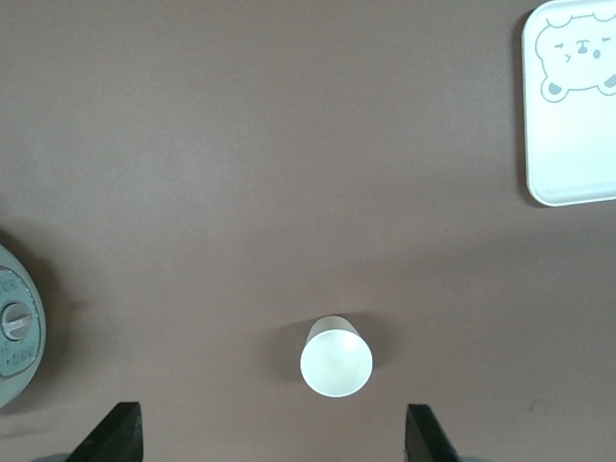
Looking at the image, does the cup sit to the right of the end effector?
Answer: yep
